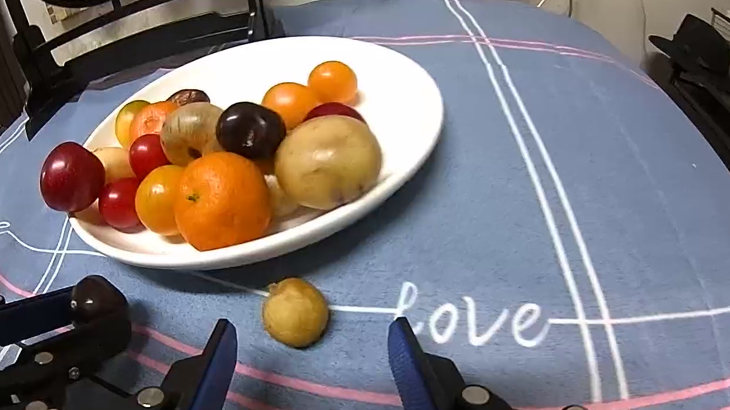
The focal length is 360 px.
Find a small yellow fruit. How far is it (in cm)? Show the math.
Position in the image: (295, 312)
Endpoints: (264, 300), (327, 326)
Size in pixels = √((327 - 264)² + (326 - 300)²) = 68 px
Real size ≈ 2.7 cm
Distance = focal length × real size / size in pixels = 360 × 2.7 / 68 = 14.3 cm
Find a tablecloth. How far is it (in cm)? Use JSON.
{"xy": [525, 181], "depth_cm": 17.4}
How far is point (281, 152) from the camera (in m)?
0.147
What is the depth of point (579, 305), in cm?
12.4
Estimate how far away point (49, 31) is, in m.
0.919
